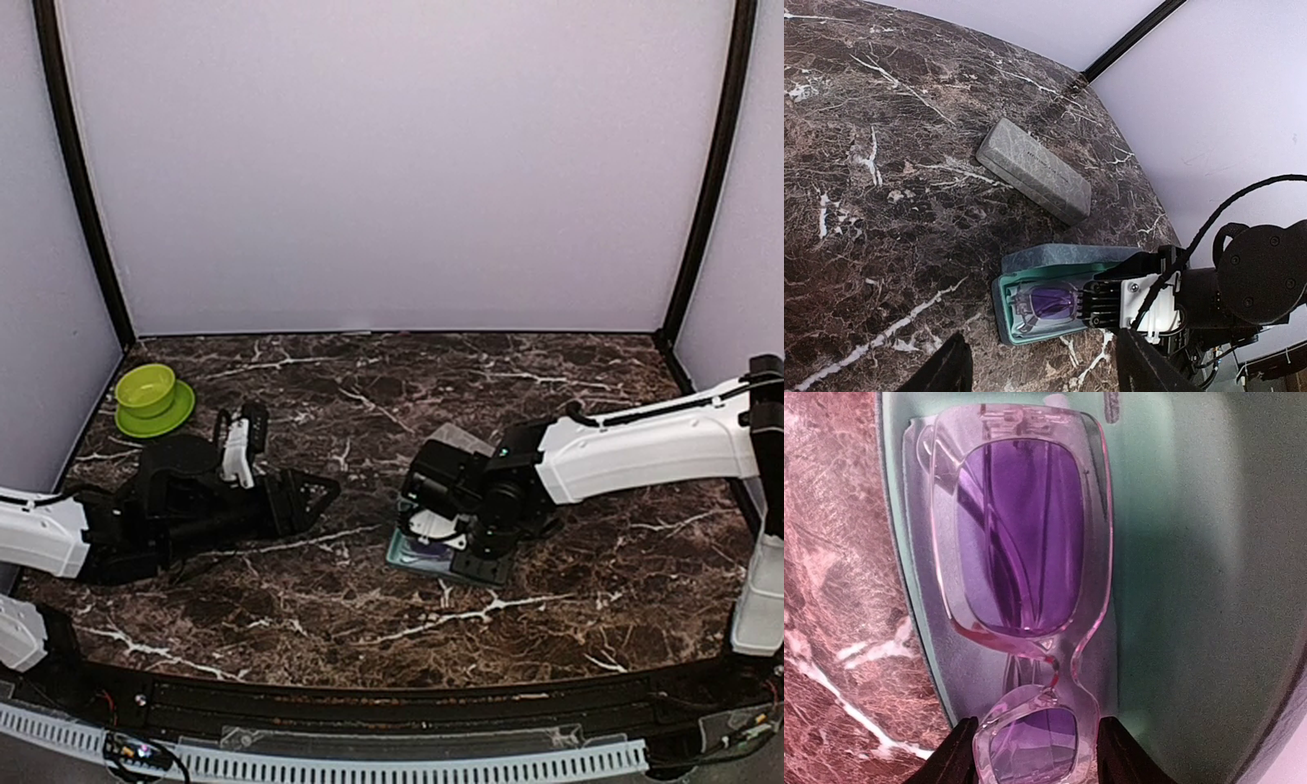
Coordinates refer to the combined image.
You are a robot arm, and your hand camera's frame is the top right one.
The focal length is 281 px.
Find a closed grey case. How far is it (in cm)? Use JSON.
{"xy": [1033, 170], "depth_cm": 32.4}
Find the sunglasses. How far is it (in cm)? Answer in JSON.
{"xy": [1045, 303], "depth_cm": 25.5}
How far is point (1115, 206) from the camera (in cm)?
49.1
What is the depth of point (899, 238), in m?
0.218
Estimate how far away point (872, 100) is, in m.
0.260
